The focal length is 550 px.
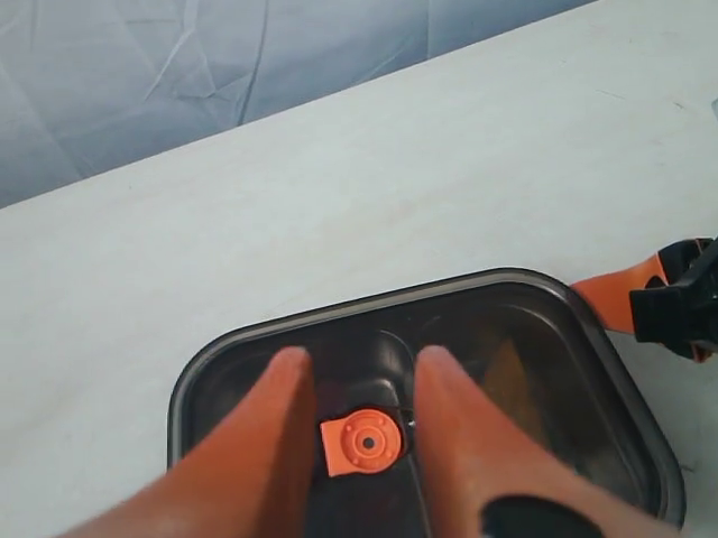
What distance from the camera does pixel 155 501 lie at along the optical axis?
0.065 meters

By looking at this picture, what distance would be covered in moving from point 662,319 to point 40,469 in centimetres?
37.1

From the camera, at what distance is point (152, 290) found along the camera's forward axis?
0.433m

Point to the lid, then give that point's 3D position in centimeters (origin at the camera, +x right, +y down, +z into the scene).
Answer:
(539, 337), at (10.8, 5.5, 32.9)

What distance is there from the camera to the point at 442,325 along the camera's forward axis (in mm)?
328

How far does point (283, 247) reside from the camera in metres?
0.452

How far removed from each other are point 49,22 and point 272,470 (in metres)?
0.536

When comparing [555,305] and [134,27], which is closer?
[555,305]

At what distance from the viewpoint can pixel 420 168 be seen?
1.637ft

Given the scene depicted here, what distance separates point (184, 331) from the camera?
0.408 meters

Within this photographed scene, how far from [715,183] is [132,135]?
55.3cm

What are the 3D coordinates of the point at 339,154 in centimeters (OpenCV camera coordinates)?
(-1.7, -8.5, 52.0)

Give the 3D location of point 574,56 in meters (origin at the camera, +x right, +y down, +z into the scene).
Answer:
(0.230, -0.198, 0.587)

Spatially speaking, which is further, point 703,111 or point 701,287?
point 703,111

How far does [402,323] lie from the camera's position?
0.324m

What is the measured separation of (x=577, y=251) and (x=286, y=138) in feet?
0.937

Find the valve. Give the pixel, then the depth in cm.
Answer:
[365, 443], 27.5 cm

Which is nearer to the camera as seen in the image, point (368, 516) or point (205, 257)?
point (368, 516)

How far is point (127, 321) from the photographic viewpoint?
417mm
